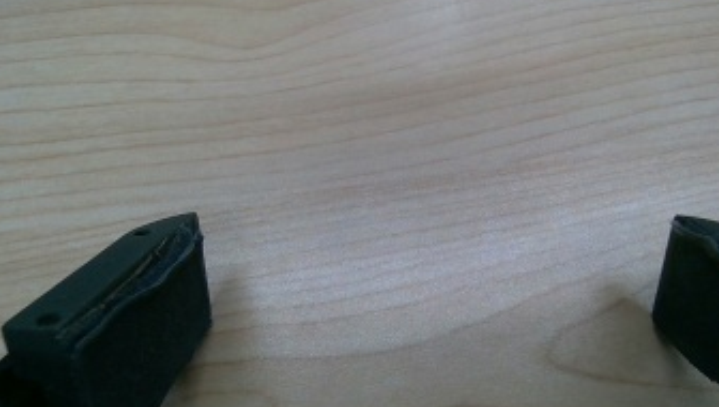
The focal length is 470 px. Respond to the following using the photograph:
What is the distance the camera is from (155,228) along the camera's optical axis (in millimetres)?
90

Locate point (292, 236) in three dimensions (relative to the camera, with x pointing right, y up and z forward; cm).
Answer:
(-2.0, -1.0, 13.8)

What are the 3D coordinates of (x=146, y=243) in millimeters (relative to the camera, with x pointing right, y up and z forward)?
(-38, -7, 84)

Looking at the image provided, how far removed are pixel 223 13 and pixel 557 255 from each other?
14.5cm

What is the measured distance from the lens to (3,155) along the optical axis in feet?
0.515

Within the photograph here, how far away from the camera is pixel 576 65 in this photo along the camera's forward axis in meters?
0.159

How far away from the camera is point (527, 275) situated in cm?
12.8

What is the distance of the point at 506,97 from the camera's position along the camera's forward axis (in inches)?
6.08

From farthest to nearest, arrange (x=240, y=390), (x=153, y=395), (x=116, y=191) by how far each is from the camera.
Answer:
(x=116, y=191) > (x=240, y=390) > (x=153, y=395)

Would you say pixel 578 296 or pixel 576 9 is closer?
pixel 578 296

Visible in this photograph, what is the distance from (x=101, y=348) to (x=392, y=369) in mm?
74

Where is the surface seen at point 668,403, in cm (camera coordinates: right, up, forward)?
(7.9, -5.1, 11.1)

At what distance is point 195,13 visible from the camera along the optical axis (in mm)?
179

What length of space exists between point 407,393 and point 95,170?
118 mm

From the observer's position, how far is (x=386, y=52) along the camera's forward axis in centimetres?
16.6

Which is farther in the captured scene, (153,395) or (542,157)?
(542,157)

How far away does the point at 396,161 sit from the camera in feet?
0.480

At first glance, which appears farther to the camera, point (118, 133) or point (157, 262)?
point (118, 133)

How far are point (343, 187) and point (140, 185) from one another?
0.209ft

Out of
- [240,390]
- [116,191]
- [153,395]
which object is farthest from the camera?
[116,191]

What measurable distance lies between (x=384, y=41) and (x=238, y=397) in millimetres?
125

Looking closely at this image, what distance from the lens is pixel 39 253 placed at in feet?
0.461

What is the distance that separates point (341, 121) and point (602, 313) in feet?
0.319
